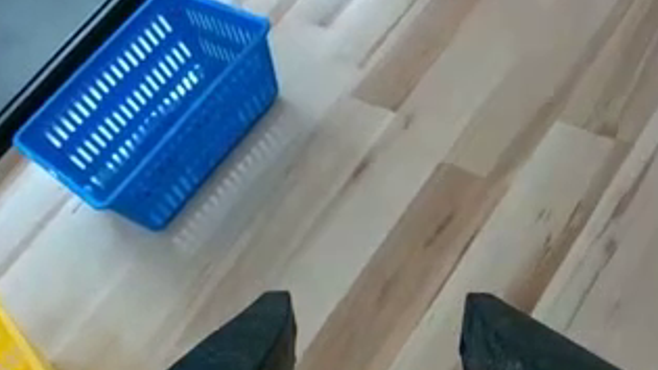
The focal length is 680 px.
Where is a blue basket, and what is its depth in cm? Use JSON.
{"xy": [149, 113], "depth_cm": 49.1}
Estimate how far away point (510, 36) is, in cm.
41.6
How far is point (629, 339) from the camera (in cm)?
29.9
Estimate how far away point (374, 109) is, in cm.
42.3
